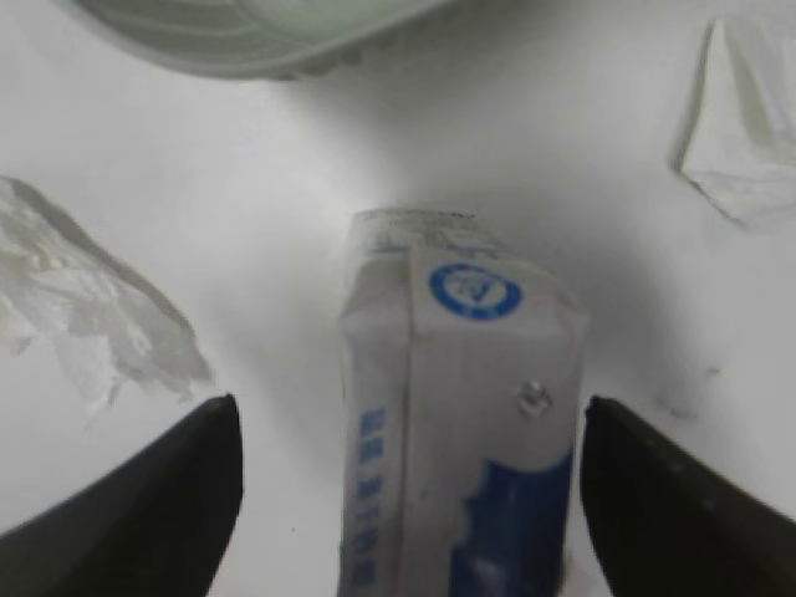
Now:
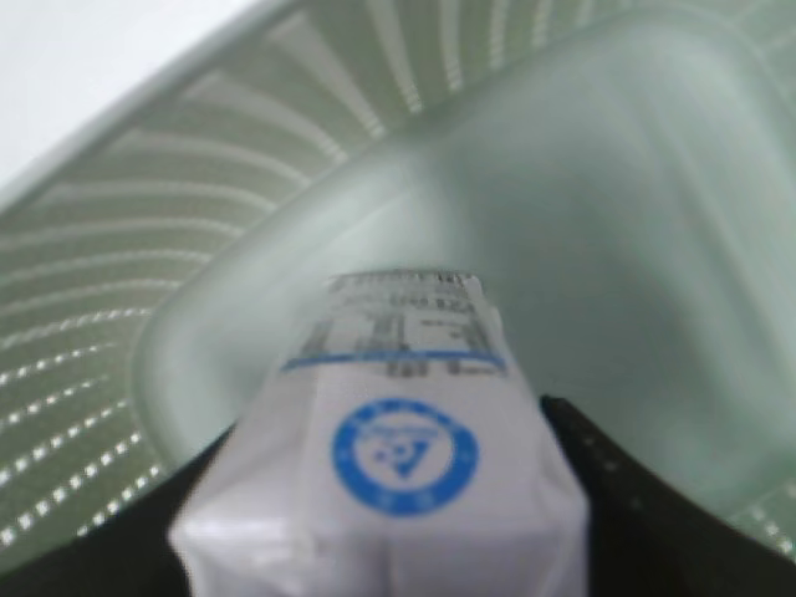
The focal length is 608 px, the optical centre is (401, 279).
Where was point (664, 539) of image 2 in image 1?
on the gripper
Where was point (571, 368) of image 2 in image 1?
out of view
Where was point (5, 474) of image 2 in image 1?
out of view
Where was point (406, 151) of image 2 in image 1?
out of view
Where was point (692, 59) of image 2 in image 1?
out of view
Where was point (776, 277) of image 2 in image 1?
out of view
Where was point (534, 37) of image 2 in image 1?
out of view
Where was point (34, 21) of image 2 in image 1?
out of view
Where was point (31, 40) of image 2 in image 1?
out of view
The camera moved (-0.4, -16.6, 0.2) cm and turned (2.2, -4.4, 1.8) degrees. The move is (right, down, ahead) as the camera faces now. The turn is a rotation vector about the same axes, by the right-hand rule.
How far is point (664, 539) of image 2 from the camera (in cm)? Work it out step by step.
In image 1: it moves with the camera, so can't triangulate
Depth by eye ≈ 7.2 cm
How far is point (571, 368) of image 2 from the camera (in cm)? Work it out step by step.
In image 1: out of view, so can't triangulate
Depth by eye ≈ 16.2 cm
